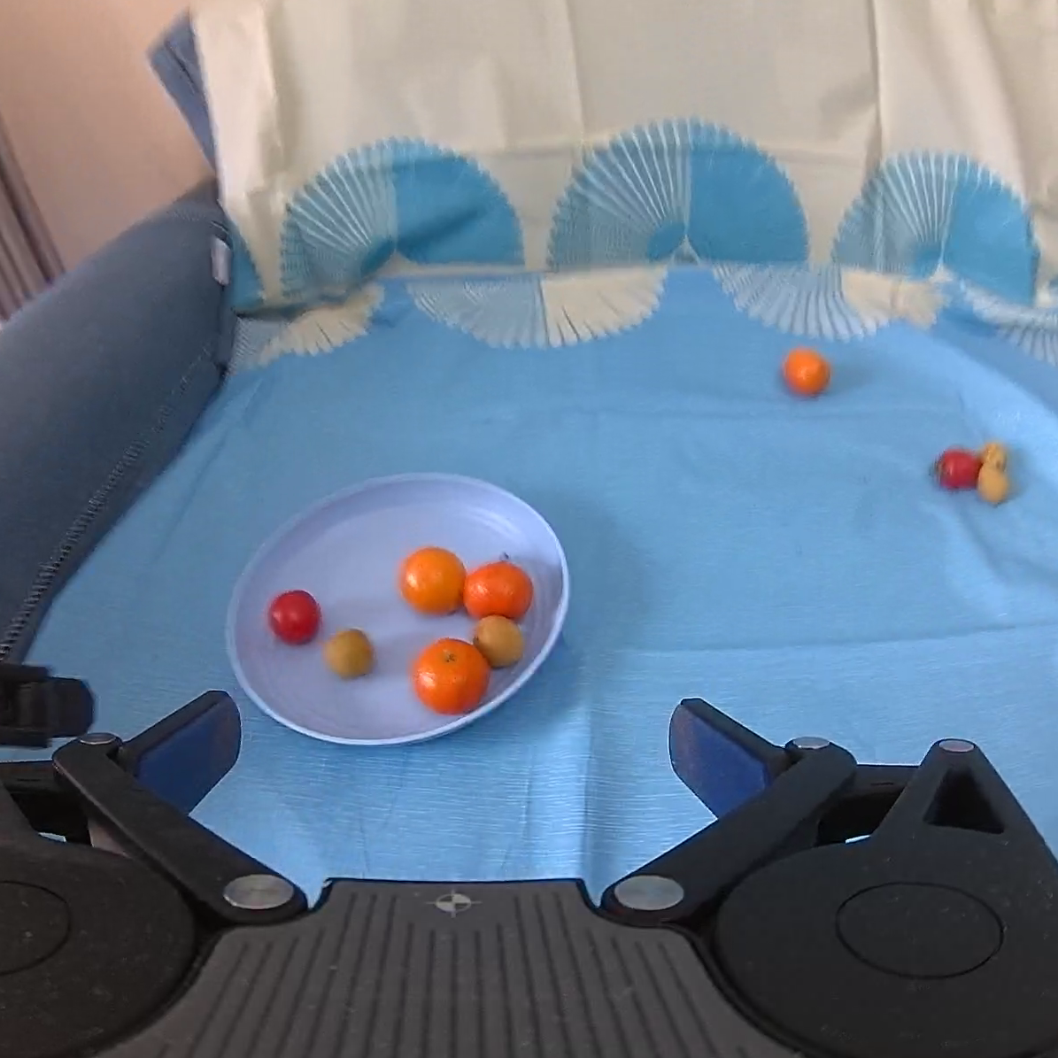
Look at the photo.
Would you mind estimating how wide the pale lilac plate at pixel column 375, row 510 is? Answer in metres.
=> That'd be about 0.194 m.
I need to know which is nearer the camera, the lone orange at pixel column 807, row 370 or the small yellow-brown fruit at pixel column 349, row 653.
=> The small yellow-brown fruit sits closer.
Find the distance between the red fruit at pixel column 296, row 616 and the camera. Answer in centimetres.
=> I'd estimate 36.9 cm.
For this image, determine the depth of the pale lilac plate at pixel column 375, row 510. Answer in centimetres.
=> 43.5 cm, roughly.
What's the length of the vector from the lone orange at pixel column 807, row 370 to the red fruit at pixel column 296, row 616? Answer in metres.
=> The distance is about 0.403 m.
